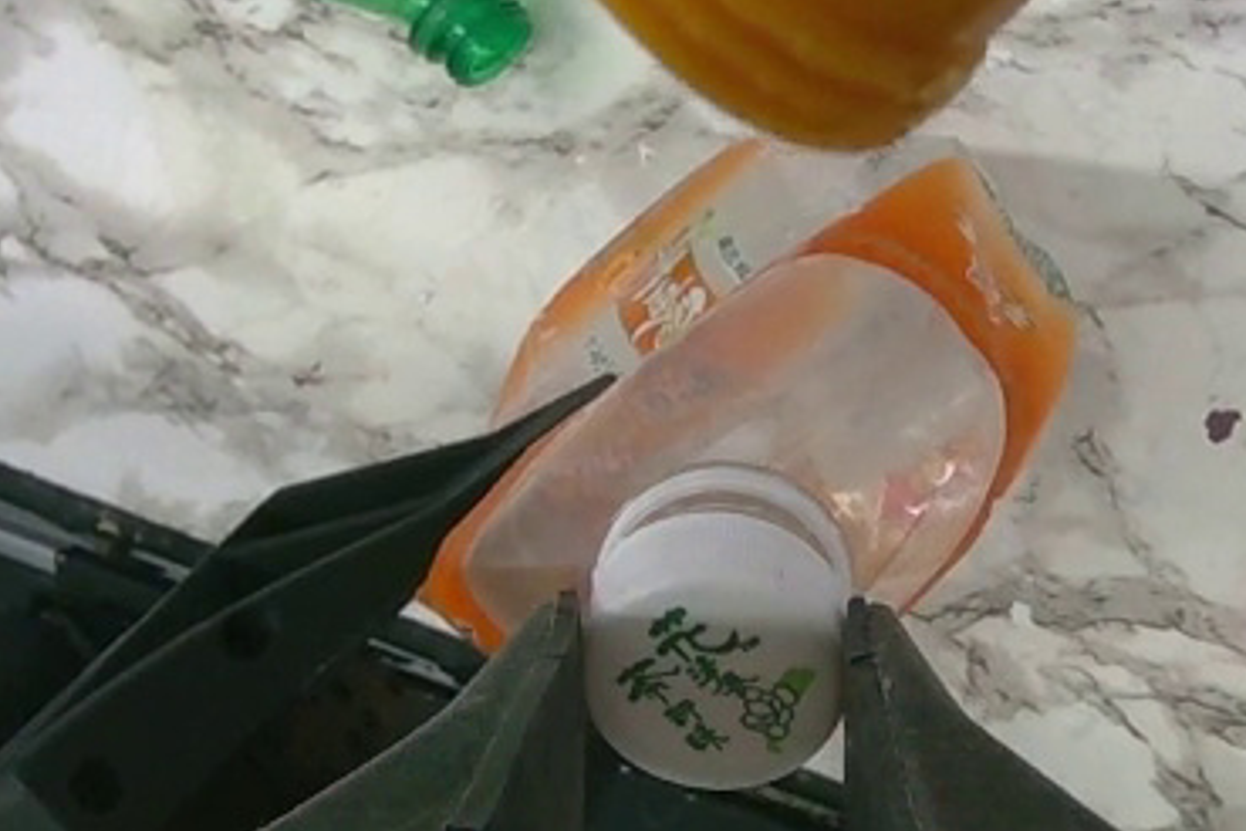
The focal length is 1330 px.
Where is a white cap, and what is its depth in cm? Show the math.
Pixel: (720, 582)
Edges: (703, 784), (729, 468)
Apparent size = sqrt((729 - 703)^2 + (784 - 468)^2) = 317 px
True size ≈ 3.6 cm
Distance = focal length * true size / apparent size = 1330 * 3.6 / 317 = 15.1 cm
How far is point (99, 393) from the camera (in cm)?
48.8
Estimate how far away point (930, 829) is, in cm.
8.4
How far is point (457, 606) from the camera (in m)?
0.214
